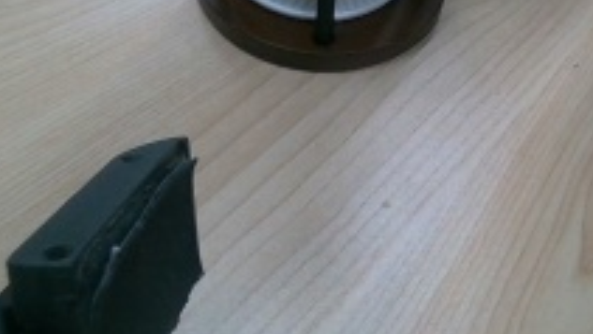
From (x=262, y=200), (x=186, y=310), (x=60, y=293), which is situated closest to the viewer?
(x=60, y=293)

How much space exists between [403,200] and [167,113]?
9.0 centimetres

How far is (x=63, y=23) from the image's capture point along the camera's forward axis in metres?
0.245

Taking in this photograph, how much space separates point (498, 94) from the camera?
0.234 metres

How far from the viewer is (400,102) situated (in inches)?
9.06

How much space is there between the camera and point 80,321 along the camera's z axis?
0.070 meters

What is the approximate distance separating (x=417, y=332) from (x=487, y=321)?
23 millimetres

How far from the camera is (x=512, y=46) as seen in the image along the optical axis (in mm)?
249

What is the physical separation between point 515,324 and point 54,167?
0.157 m

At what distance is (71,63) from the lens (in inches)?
9.26

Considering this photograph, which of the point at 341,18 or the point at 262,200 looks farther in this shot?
the point at 341,18

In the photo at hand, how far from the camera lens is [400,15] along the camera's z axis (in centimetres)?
24.1

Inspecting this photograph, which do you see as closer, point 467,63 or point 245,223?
point 245,223

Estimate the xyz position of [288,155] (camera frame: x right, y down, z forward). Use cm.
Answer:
(-0.2, -0.4, 21.6)

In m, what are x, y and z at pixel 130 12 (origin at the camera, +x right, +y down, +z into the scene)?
(-0.066, -0.063, 0.251)

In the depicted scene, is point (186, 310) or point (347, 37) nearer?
point (186, 310)

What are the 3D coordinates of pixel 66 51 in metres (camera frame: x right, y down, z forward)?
(-0.087, -0.044, 0.238)

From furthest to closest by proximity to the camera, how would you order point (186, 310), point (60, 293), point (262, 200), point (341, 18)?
point (341, 18)
point (262, 200)
point (186, 310)
point (60, 293)

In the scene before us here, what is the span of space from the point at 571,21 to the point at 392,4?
0.280 ft

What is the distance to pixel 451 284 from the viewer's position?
19.1 centimetres

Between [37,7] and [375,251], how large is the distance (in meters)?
0.166

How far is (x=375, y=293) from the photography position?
0.621 feet

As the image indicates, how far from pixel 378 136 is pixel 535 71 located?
7.6 cm
